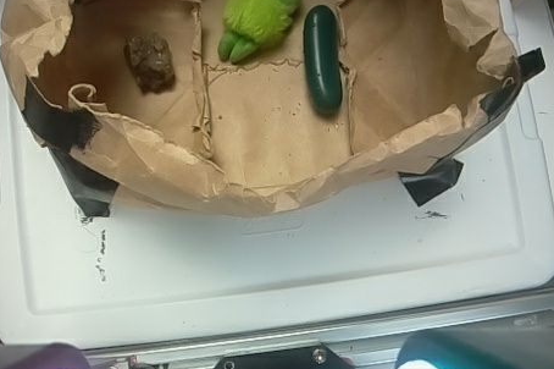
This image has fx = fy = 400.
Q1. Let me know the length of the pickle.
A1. 7.7 cm

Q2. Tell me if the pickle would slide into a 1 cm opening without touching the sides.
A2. No

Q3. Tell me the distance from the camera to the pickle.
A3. 27.5 cm

